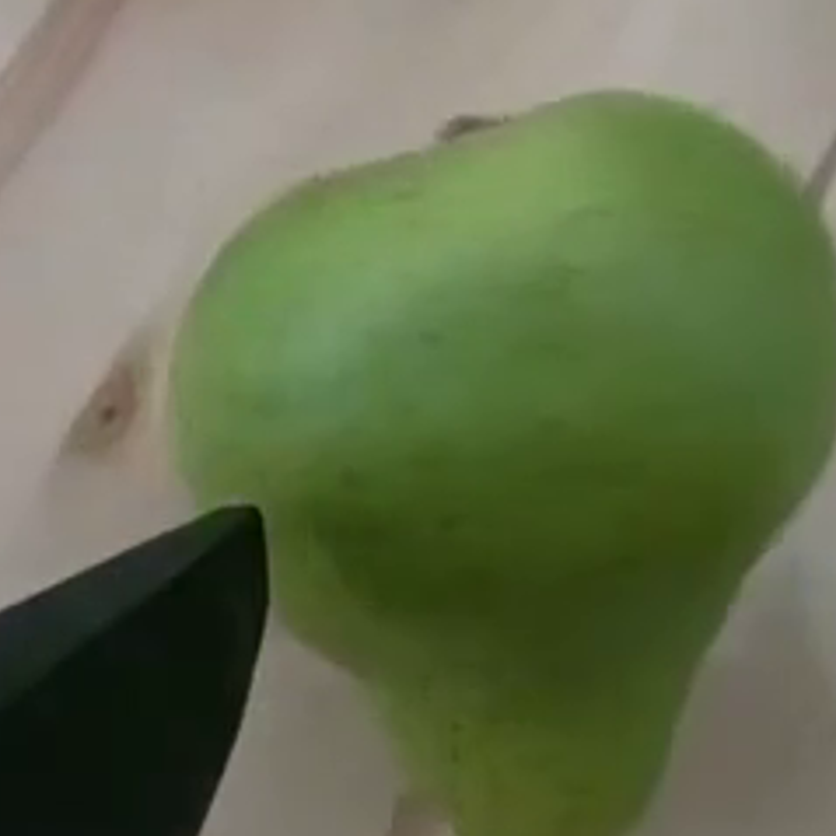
(1) Tell me how wide the green pear-like fruit at column 508, row 372 is.
Solution: 7.3 cm
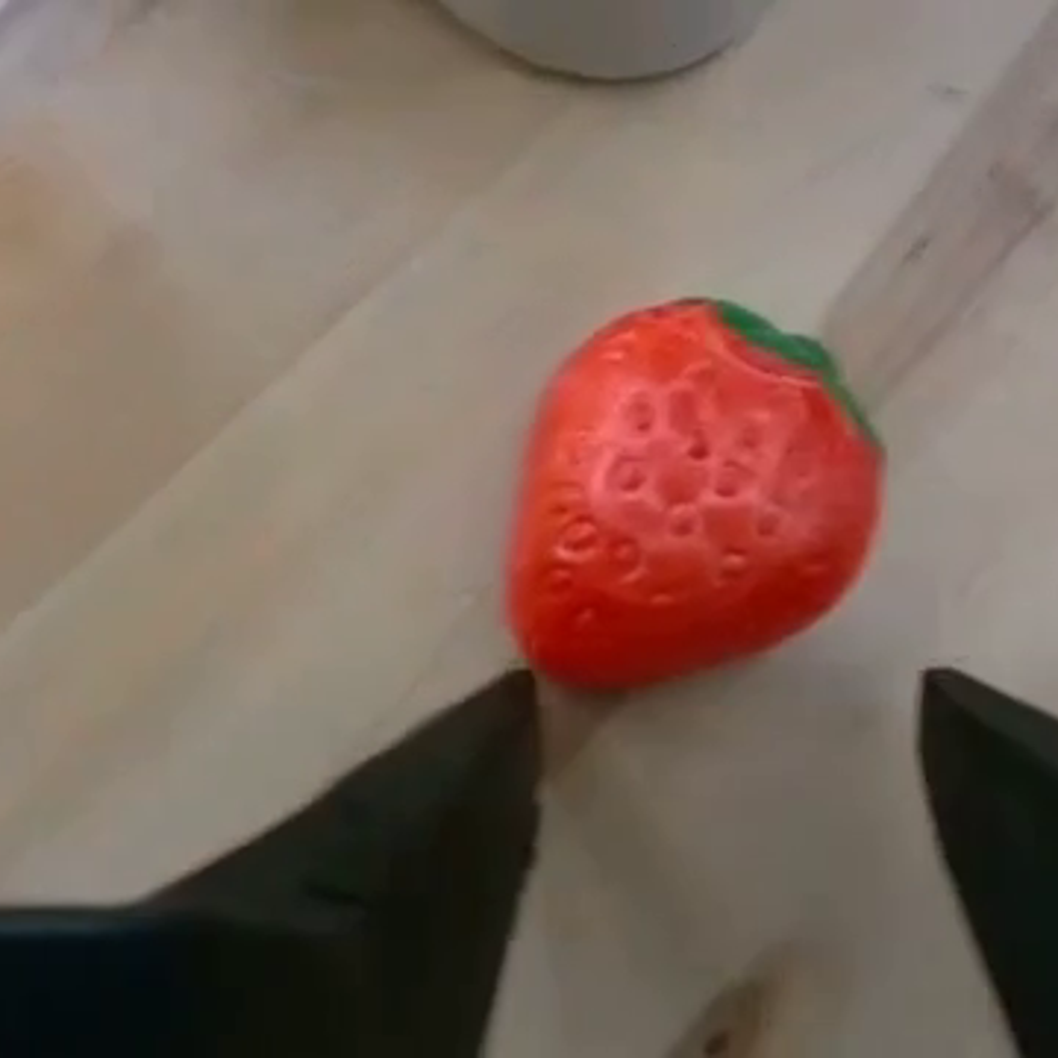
(2) Tell me how wide the strawberry at column 703, row 459 is.
Solution: 3.8 cm
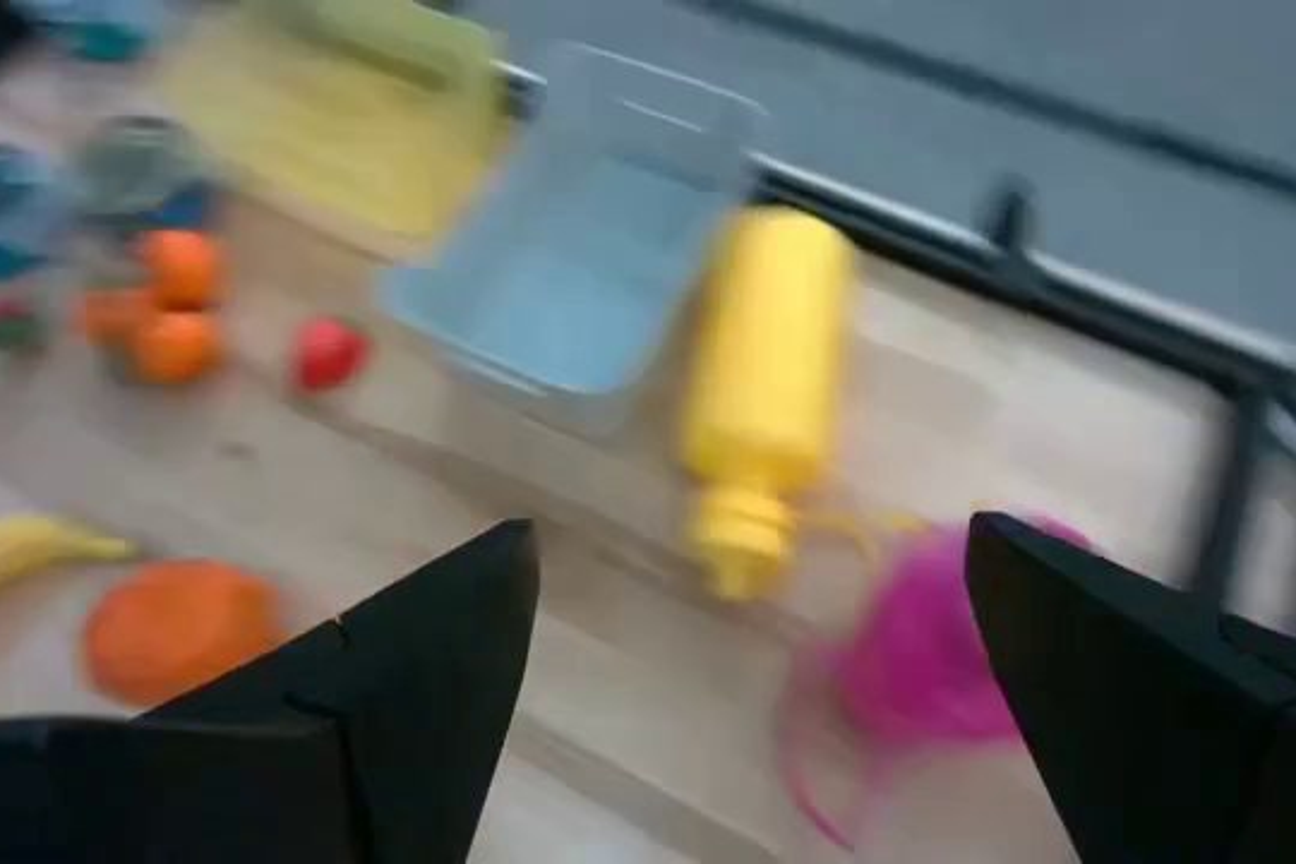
(3) Tell me how wide the yellow bottle at column 778, row 291 is.
Solution: 6.7 cm
